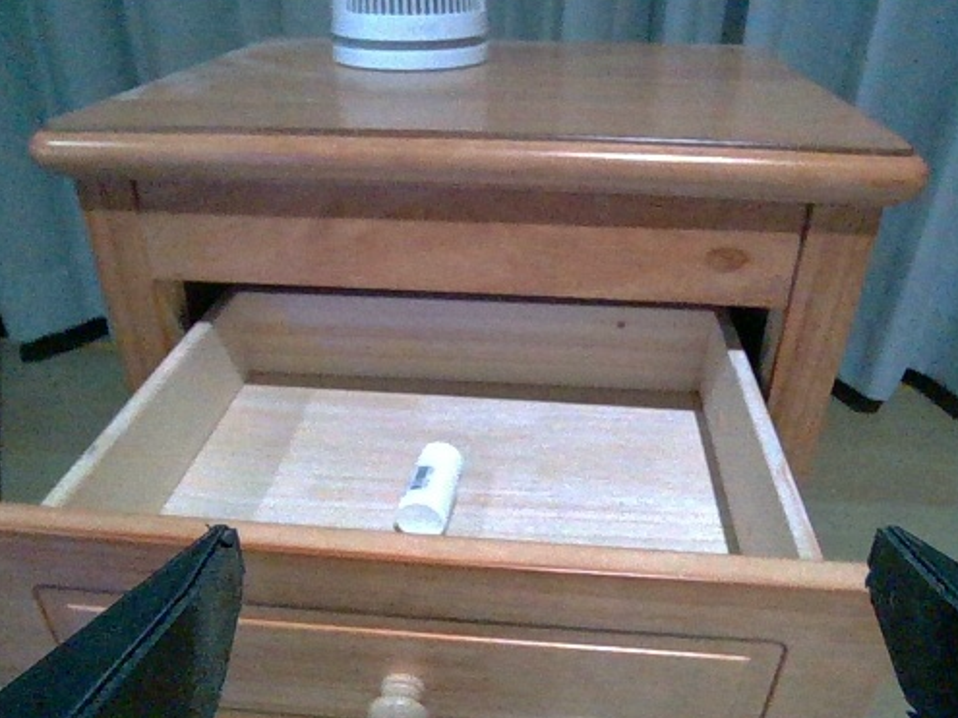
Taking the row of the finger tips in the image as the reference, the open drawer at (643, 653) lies below it.
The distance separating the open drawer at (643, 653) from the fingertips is 222 mm.
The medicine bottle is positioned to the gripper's left.
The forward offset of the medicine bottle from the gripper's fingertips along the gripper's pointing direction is 268 mm.
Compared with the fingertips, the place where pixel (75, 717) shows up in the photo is lower.
